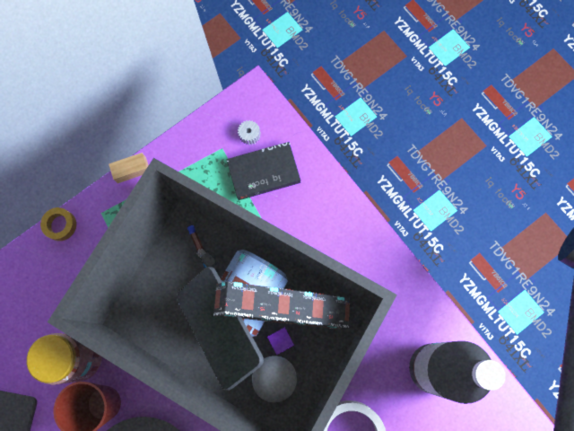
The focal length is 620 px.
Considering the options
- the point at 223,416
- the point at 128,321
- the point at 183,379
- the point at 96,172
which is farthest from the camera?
the point at 96,172

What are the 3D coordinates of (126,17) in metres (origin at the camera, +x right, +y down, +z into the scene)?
(-0.298, -0.366, 1.142)

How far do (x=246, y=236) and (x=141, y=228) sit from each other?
171 mm

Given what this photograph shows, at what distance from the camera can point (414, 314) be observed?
37.99 inches

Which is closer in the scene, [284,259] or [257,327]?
[257,327]

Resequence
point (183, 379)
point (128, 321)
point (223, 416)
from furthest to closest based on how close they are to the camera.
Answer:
point (128, 321) > point (183, 379) > point (223, 416)

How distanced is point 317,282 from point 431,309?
0.604 ft

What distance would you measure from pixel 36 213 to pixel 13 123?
16.25 inches

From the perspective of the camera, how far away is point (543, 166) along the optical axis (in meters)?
1.849

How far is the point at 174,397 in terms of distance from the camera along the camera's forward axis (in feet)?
2.576

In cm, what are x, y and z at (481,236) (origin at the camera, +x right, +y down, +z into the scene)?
(56.9, 6.2, 180.9)

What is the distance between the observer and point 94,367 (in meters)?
0.936

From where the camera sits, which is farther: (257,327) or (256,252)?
(256,252)

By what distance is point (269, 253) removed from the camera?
99.0 centimetres

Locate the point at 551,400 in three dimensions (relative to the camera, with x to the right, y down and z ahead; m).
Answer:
(0.729, 0.509, 1.704)

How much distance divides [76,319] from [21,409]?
0.665 ft

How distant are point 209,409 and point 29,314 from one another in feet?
1.240

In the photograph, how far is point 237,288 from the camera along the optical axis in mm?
803

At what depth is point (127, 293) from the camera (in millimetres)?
984

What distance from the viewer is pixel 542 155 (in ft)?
6.090

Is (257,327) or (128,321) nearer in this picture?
(257,327)

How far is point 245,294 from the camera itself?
0.806 meters

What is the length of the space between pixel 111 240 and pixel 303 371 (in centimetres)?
35.3
